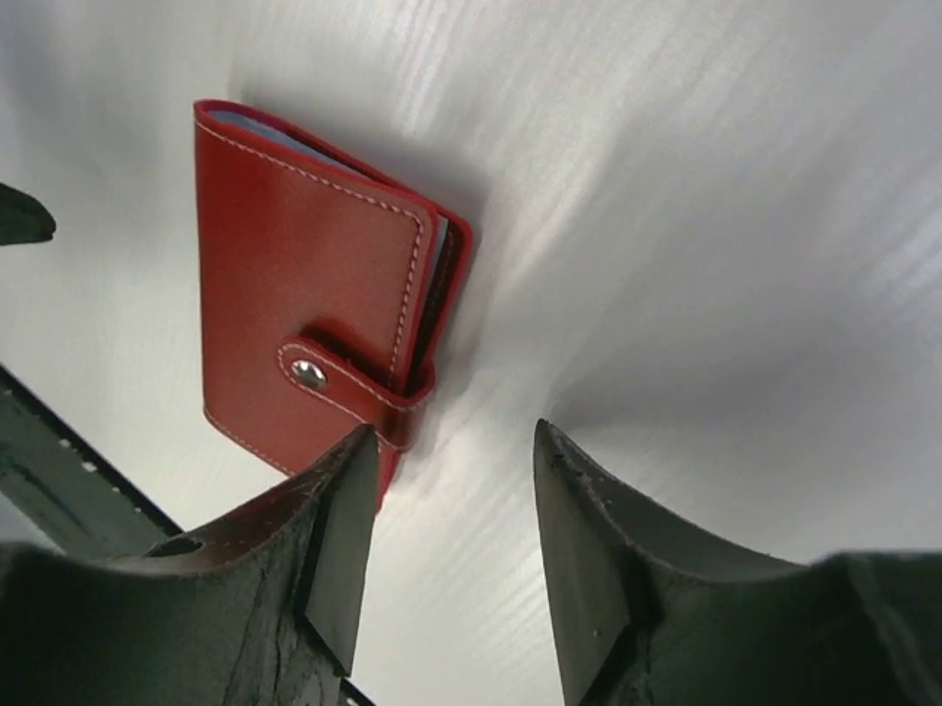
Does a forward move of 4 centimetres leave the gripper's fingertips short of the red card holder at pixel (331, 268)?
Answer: No.
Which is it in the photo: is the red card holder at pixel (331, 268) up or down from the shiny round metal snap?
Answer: up
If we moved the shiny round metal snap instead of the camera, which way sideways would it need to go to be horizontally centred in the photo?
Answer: right
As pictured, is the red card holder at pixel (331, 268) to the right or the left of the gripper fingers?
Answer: left
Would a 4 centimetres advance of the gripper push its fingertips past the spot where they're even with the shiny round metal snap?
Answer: Yes.
